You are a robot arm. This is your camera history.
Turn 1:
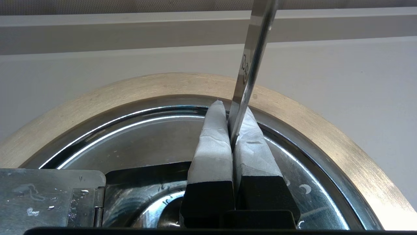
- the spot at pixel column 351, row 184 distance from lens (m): 0.132
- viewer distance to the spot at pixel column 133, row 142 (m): 0.137
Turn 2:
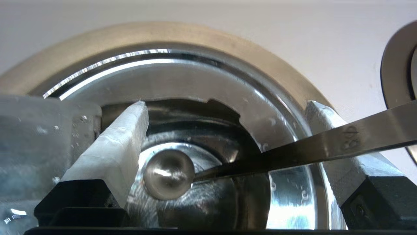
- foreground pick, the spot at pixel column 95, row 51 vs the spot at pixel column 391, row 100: spot at pixel column 95, row 51
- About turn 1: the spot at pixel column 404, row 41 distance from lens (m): 0.211
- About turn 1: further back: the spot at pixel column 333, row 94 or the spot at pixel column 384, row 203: spot at pixel column 333, row 94
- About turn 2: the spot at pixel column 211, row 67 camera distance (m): 0.178
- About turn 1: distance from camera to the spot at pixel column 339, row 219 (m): 0.124
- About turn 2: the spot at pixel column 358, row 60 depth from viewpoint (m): 0.214
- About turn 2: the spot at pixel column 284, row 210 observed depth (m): 0.147
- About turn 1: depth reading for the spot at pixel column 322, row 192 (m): 0.132
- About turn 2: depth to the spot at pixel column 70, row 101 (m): 0.145
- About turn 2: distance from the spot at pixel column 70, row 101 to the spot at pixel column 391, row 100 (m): 0.274
